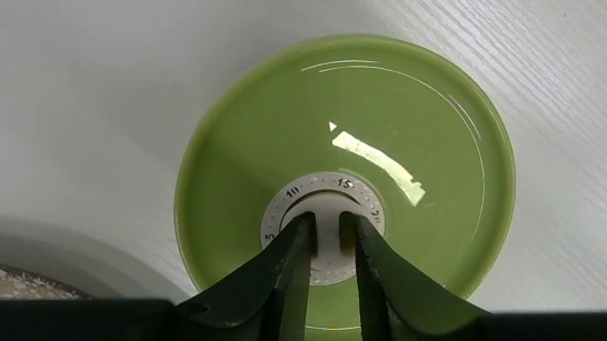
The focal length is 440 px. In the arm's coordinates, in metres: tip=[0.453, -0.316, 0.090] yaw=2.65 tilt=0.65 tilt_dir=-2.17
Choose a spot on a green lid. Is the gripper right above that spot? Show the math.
Green lid: at (378, 109)
Going straight down, the gripper lands at: (328, 226)
Error right in the picture ~ 0.016 m
Error up in the picture ~ 0.040 m
Picture right, in the arm's axes = (cos(yaw), sin(yaw)) = (cos(2.65), sin(2.65)) = (-0.882, 0.472)
Picture up, in the arm's axes = (-sin(yaw), cos(yaw)) = (-0.472, -0.882)
Move = error right * picture right + error up * picture up = 0.016 * (-0.882, 0.472) + 0.040 * (-0.472, -0.882) = (-0.033, -0.028) m
Goal = tip + move = (0.453, -0.316) + (-0.033, -0.028) = (0.420, -0.344) m
Length of the move = sqrt((-0.033)**2 + (-0.028)**2) = 0.043 m
Lined up (within 0.02 m)? 0.043 >= 0.02, so no
